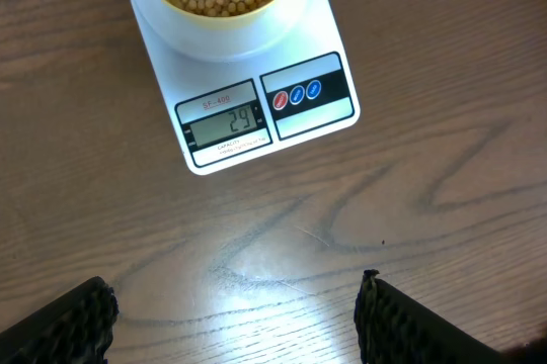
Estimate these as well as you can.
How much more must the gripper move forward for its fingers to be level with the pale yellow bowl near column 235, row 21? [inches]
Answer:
6.3in.
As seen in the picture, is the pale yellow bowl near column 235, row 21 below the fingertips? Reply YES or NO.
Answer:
NO.
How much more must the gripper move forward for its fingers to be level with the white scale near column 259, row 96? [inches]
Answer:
7.9in.
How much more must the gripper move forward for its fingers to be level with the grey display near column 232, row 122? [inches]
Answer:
7.6in.
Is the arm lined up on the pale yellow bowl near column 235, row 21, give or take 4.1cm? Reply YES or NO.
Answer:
NO.
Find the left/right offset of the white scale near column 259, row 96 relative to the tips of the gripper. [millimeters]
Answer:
18mm to the right.
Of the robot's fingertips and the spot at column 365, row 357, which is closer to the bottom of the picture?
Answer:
The spot at column 365, row 357.
